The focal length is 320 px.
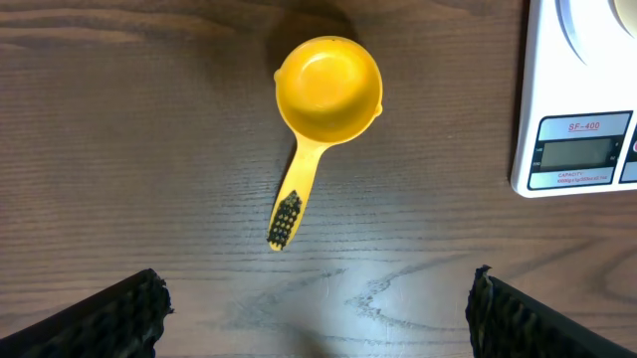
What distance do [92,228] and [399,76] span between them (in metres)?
0.25

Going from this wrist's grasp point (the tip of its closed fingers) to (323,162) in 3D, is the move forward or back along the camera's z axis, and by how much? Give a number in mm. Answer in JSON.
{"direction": "forward", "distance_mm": 142}

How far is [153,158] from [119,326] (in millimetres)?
176

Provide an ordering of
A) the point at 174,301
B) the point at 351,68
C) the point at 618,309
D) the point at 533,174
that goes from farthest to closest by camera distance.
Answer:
the point at 618,309 → the point at 174,301 → the point at 533,174 → the point at 351,68

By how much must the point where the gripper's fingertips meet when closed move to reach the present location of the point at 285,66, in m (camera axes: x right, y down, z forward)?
(-0.020, -0.101, 0.094)

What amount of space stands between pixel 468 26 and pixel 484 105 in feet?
0.19

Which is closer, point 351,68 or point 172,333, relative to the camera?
point 351,68

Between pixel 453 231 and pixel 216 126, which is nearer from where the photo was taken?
pixel 216 126

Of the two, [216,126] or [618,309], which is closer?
[216,126]

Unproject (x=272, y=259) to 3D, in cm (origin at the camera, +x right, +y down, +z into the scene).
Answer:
(-3.8, 6.2, 25.2)

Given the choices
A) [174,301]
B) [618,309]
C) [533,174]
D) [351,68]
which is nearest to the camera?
[351,68]

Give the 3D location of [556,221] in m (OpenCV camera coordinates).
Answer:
(0.194, 0.034, 0.263)

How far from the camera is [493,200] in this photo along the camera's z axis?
0.835ft

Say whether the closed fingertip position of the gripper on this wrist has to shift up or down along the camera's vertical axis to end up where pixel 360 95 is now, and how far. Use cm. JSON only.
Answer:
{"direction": "up", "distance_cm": 8.9}

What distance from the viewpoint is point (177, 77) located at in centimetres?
21.6

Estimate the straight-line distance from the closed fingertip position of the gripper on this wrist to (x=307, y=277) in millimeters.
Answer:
169

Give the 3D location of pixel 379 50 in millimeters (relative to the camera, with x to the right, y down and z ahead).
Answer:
(40, -89, 222)

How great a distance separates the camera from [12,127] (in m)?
0.22

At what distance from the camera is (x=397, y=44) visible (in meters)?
0.22

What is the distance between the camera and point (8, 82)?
0.21 m

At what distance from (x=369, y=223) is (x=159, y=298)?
0.589ft

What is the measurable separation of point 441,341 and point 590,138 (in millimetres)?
200

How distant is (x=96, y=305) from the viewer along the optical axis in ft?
0.23

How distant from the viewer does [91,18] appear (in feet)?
0.67

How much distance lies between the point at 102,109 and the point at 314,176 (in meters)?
0.15

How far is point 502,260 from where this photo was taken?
268mm

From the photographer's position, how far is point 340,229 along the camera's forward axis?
9.87 inches
